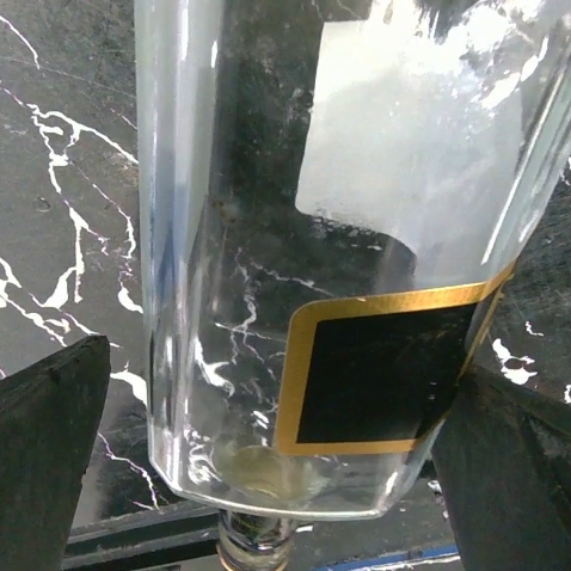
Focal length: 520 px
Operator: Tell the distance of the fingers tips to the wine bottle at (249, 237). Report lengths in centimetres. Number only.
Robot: 6.9
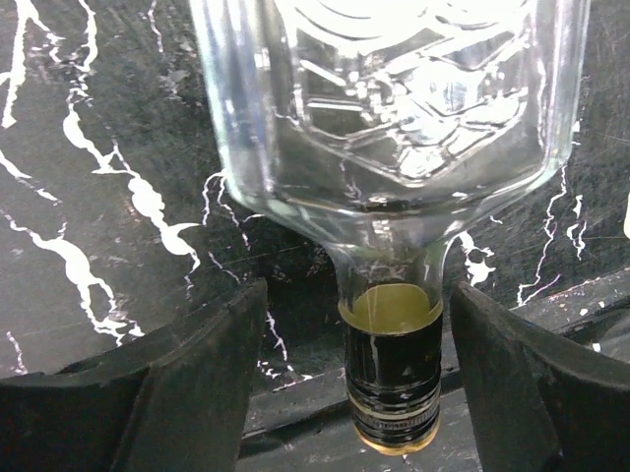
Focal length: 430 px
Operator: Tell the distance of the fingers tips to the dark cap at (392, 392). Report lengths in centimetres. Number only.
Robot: 3.8
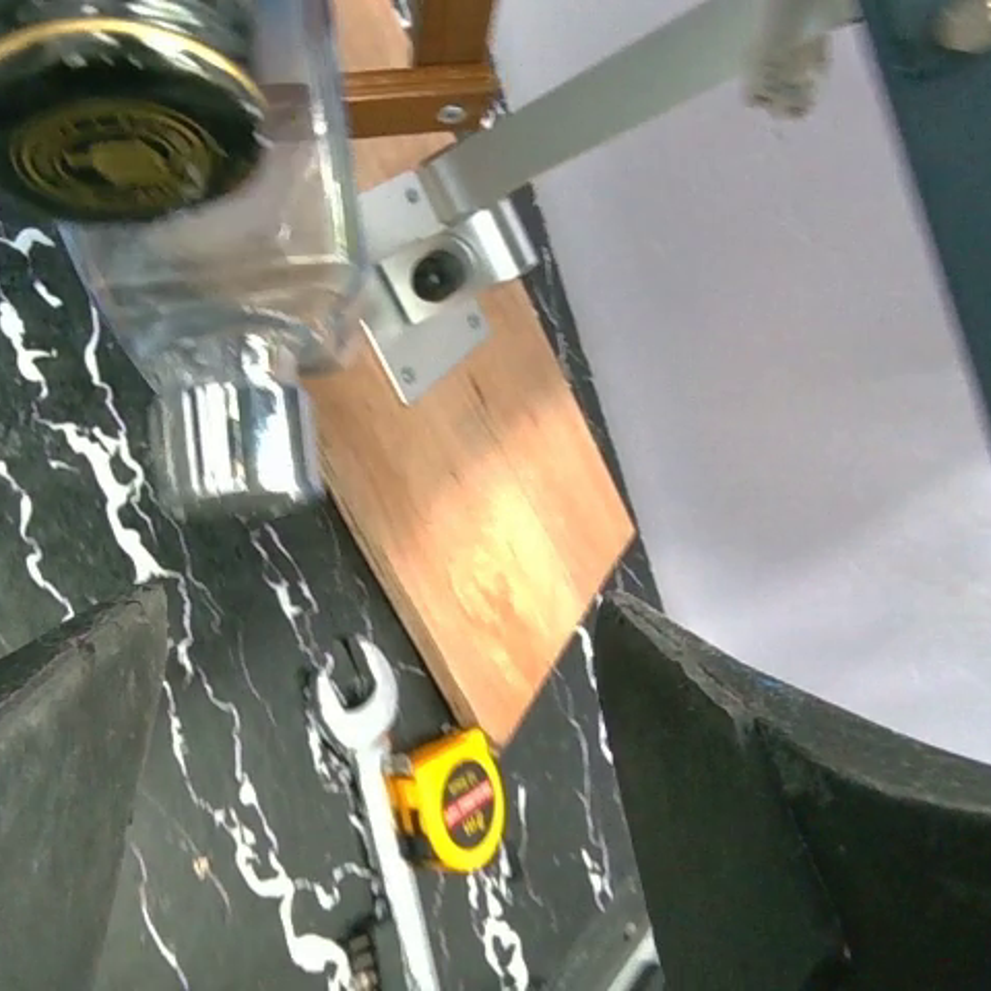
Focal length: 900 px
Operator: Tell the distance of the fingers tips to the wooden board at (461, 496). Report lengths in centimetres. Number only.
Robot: 31.9
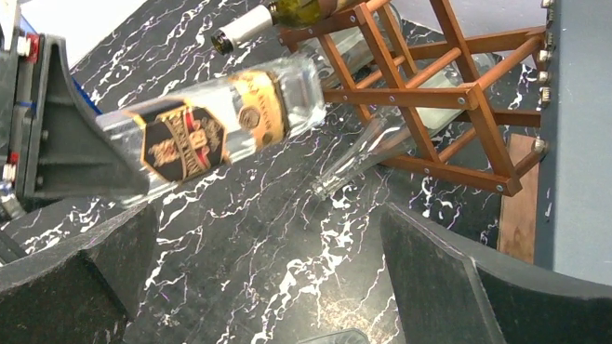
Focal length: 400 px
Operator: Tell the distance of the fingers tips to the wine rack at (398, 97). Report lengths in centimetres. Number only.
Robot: 36.0
